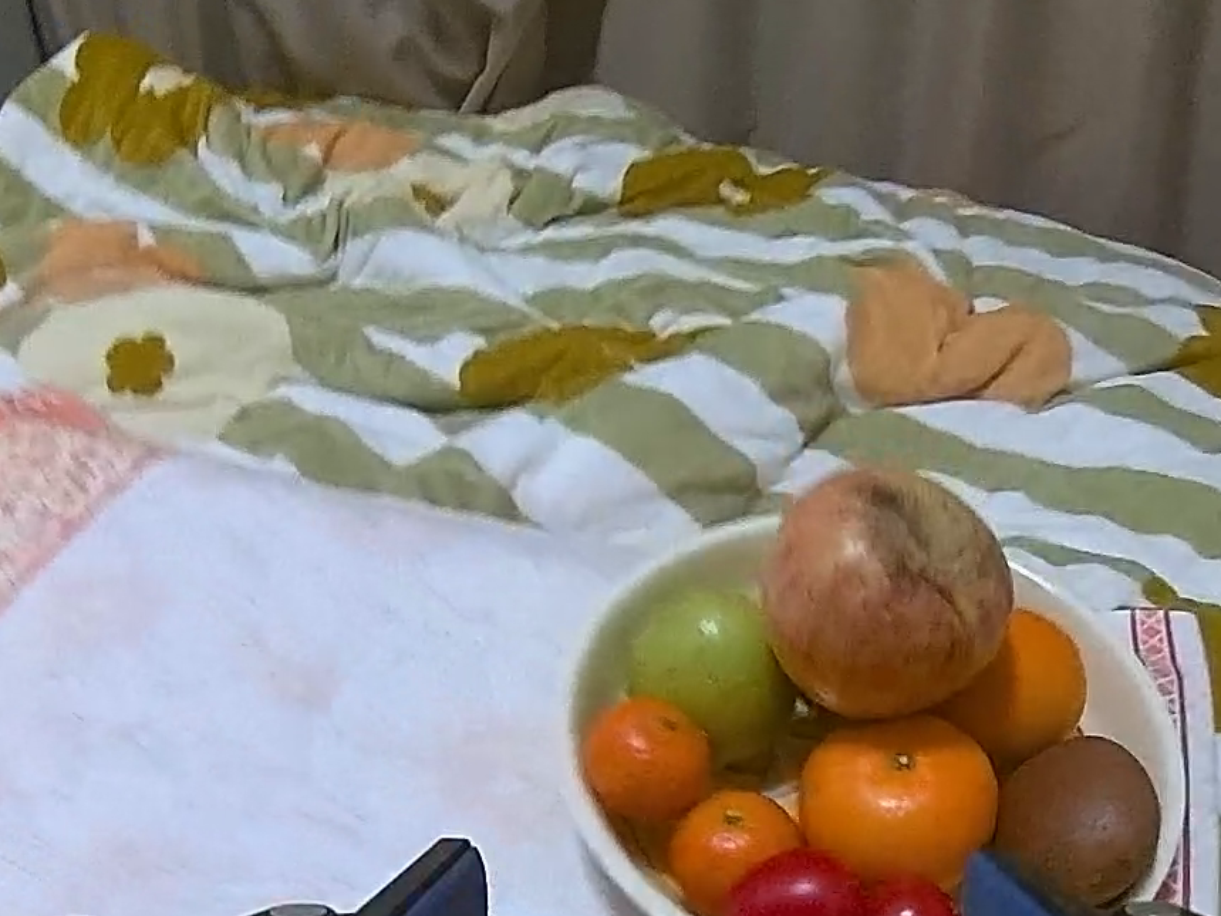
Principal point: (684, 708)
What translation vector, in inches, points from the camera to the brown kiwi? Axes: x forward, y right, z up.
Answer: 11.1, 4.0, -2.4
